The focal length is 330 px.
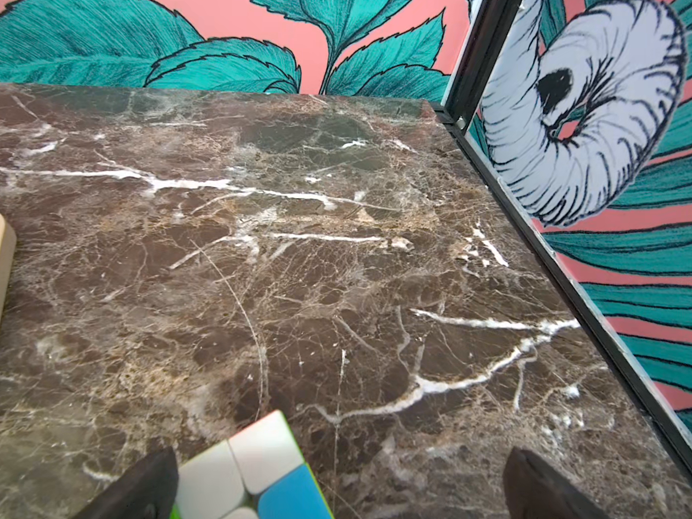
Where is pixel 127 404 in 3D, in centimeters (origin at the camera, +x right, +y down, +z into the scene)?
(-10.6, 6.6, 15.6)

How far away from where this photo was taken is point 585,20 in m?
0.316

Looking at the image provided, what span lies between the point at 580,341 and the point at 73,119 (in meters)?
0.430

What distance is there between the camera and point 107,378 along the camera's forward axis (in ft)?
0.530

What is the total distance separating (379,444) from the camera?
0.535 feet

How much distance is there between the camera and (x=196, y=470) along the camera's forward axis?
3.84 inches

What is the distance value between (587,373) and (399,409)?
12.6cm

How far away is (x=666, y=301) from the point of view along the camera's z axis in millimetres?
260

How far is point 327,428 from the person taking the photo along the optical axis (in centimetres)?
16.4

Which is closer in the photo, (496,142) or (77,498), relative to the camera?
(77,498)

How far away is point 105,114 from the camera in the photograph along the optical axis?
0.300 metres

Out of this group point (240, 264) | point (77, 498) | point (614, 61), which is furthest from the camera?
point (614, 61)

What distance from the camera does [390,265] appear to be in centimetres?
24.0

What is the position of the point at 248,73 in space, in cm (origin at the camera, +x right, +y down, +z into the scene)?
(-11.0, -19.3, 38.1)

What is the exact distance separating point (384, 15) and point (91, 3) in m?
0.285

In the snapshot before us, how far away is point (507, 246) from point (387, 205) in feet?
0.334

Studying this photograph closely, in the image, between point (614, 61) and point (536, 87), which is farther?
point (536, 87)

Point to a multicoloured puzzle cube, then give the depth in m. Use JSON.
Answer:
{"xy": [262, 484], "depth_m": 0.098}
